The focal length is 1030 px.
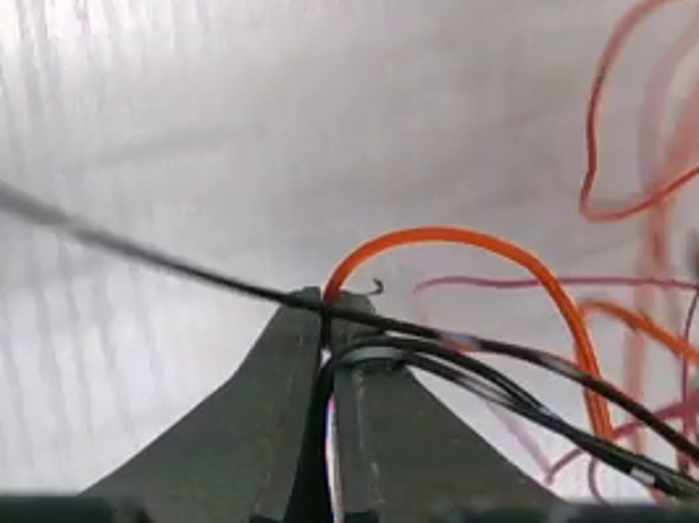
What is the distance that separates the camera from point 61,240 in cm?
18.8

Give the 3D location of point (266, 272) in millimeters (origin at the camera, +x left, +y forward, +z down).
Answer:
(17, 212, 2)

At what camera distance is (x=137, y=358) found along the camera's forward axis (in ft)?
0.661

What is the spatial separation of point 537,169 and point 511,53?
29 mm

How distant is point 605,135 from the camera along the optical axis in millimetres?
252

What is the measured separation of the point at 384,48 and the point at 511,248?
60mm

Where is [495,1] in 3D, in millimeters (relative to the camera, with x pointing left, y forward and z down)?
(-32, 226, -58)

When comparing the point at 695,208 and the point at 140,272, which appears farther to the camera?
the point at 695,208

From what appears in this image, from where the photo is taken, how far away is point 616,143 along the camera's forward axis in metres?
0.255

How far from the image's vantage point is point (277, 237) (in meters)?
0.211

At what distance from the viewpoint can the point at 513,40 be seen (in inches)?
9.09

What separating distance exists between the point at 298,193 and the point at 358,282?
2.6 centimetres

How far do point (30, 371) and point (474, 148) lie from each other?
0.107 metres

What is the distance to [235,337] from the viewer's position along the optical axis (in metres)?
0.212

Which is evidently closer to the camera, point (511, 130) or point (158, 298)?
point (158, 298)

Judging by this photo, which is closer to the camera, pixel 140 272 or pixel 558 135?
pixel 140 272

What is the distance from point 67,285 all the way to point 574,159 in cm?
12.5

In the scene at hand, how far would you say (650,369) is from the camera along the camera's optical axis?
0.911ft

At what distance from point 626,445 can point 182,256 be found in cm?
14.5

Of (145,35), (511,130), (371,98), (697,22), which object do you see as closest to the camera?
(145,35)

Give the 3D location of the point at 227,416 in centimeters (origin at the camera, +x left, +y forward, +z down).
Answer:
(1.2, 9.8, 1.4)

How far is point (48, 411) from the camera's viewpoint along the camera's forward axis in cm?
19.5

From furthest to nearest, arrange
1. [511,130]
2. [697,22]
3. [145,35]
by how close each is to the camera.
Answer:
[697,22]
[511,130]
[145,35]
